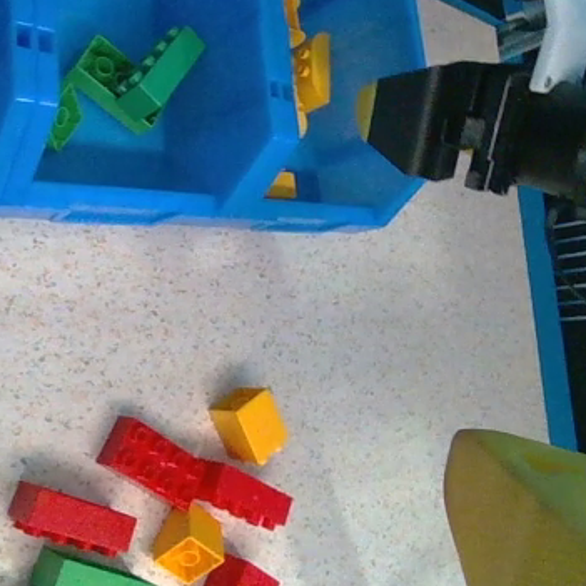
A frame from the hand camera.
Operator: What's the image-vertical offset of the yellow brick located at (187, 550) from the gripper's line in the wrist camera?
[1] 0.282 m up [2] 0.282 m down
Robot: [2] 0.282 m down
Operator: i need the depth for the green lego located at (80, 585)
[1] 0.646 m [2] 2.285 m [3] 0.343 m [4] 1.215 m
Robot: [3] 0.343 m
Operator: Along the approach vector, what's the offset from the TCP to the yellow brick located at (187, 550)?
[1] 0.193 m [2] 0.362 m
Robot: [1] 0.193 m
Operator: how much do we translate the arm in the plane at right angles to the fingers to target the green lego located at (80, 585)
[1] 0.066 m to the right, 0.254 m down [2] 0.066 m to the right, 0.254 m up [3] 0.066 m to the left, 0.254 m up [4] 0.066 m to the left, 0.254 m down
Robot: [4] 0.066 m to the left, 0.254 m down
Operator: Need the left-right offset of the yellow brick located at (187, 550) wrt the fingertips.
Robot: 0.010 m to the left.
